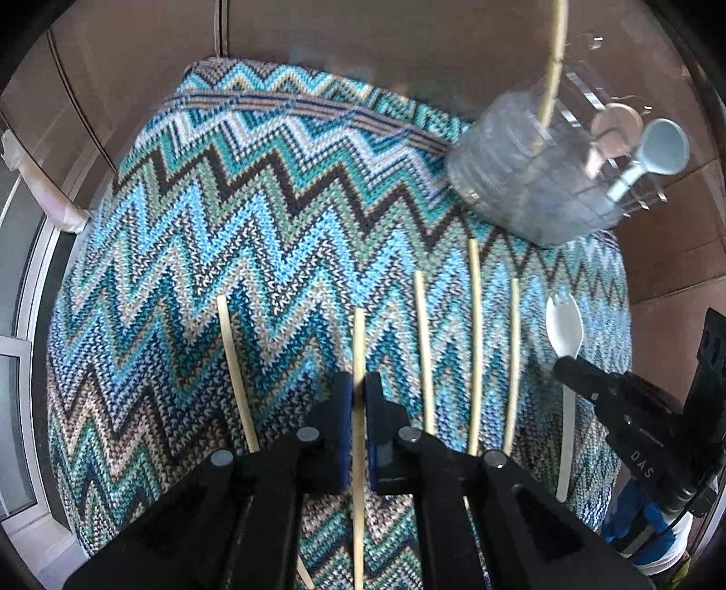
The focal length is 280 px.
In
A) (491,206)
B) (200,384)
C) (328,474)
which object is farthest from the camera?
(491,206)

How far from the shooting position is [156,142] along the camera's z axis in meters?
0.135

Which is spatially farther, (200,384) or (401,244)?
(401,244)

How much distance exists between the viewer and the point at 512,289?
0.189 meters

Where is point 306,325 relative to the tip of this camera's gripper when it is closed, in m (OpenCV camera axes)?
(-0.028, -0.024, 0.015)

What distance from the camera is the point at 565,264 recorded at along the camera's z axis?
22.0 centimetres

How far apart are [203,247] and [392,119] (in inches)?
7.01

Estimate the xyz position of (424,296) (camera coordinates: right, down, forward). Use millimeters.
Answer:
(40, -5, 168)

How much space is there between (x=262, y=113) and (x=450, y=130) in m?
0.171

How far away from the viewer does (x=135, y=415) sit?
0.107m

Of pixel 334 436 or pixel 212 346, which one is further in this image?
pixel 212 346

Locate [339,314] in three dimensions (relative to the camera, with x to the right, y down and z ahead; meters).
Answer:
(-0.011, 0.005, 0.151)

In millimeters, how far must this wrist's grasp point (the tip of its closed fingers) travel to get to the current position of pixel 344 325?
33

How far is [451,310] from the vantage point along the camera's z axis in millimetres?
172

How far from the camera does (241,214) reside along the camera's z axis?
146 mm

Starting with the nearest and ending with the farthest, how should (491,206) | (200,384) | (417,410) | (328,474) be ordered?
(328,474) → (200,384) → (417,410) → (491,206)

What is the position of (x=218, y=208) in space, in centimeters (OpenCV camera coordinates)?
(-8.3, -5.7, 14.2)

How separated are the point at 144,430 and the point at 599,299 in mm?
419

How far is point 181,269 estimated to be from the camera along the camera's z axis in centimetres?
13.0

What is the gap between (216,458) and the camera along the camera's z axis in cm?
5.8

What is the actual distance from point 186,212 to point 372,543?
0.233m

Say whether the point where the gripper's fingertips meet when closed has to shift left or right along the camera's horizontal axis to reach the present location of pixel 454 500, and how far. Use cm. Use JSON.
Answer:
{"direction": "right", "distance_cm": 2.1}

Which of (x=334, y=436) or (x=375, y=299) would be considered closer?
(x=334, y=436)

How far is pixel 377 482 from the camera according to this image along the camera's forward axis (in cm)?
6.0

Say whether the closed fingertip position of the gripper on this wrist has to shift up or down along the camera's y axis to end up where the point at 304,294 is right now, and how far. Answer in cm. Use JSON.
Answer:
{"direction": "up", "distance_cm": 4.1}

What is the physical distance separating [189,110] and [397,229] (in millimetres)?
189
